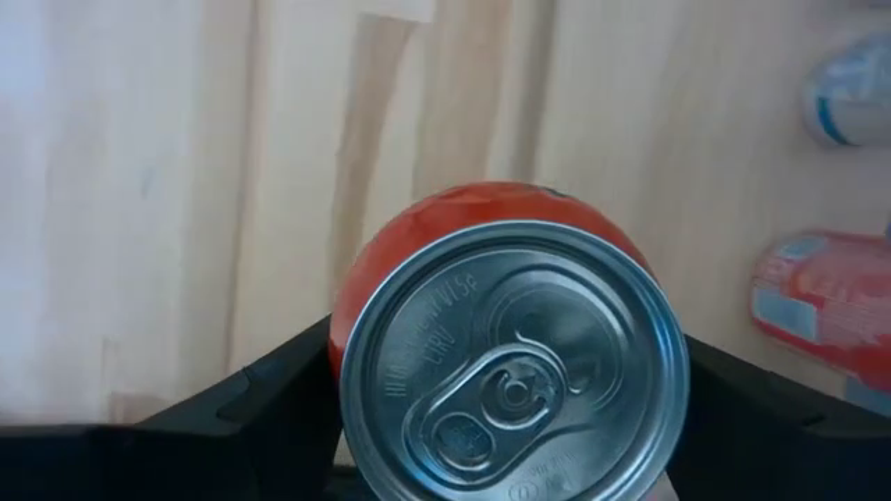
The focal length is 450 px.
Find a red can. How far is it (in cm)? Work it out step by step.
Pixel: (508, 354)
Endpoints: (330, 341), (682, 341)
Apparent span = 682 - 330 = 352 px
Actual span ≈ 6.0 cm
Depth = focal length · actual span / apparent span = 450 · 6.0 / 352 = 7.7 cm
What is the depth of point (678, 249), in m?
0.235
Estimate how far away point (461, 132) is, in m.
0.265
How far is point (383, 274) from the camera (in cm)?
7.5
